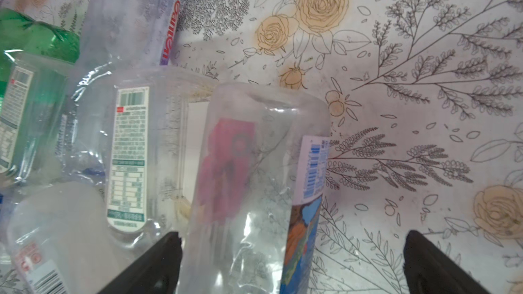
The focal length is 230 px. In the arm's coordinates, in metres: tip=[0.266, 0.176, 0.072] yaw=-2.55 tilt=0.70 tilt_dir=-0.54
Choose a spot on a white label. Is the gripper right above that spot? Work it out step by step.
White label: at (128, 175)
Spot straight below the gripper: (296, 239)
Gap right in the image ≈ -0.097 m
Gap up in the image ≈ 0.024 m
Image right, in the arm's axes = (cos(yaw), sin(yaw)) = (cos(-2.55), sin(-2.55)) = (-0.830, -0.558)
Image up, in the arm's axes = (-sin(yaw), cos(yaw)) = (0.558, -0.830)
Move = gap right × image right + gap up × image up = -0.097 × (-0.830, -0.558) + 0.024 × (0.558, -0.830) = (0.094, 0.034) m
New position = tip + move = (0.266, 0.176) + (0.094, 0.034) = (0.360, 0.210) m
Distance to move = √(0.094² + 0.034²) = 0.100 m
Lined up (within 0.02 m)? 0.100 ≥ 0.02, so no
